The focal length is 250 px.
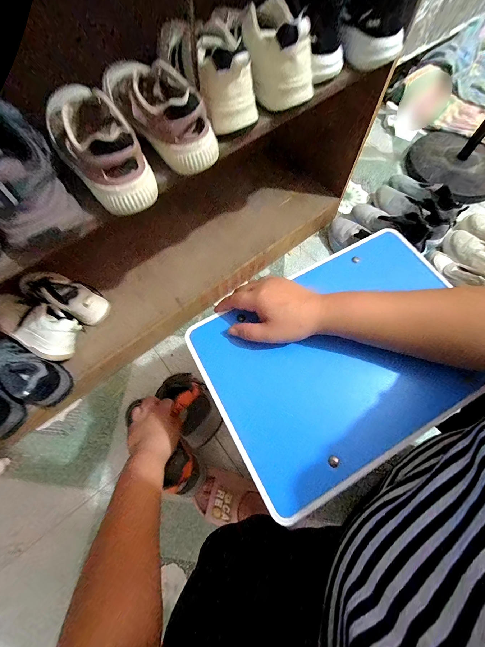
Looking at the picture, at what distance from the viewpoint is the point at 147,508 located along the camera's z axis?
0.963ft

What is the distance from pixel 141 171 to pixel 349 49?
1.508 feet

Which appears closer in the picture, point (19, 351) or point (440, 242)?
point (19, 351)

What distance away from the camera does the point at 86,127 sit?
39.0 centimetres

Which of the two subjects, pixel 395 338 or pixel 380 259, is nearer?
pixel 395 338

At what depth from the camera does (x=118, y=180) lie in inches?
13.07

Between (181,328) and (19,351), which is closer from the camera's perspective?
(19,351)

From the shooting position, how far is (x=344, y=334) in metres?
0.285

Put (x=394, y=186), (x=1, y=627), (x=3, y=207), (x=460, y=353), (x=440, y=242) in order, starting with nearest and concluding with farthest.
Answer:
(x=460, y=353), (x=3, y=207), (x=1, y=627), (x=440, y=242), (x=394, y=186)

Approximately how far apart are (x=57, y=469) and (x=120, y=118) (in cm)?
78.8

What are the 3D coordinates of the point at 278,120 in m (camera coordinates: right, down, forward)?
(0.064, -0.362, 0.463)

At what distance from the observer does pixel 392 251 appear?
0.362 meters

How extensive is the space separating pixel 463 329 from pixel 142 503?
15.60 inches

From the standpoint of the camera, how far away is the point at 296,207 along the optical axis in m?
0.868

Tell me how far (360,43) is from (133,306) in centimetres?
72.4

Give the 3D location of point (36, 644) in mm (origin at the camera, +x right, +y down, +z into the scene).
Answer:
(-452, 706, 543)

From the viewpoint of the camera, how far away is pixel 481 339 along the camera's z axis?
24.1 cm

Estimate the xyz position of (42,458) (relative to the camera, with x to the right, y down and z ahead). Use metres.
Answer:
(-0.531, 0.361, 0.671)

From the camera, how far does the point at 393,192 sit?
0.914 m

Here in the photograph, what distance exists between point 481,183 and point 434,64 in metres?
0.582

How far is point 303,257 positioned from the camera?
890mm

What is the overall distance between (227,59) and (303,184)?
58.9 centimetres

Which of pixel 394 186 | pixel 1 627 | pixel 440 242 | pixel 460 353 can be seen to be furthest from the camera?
pixel 394 186
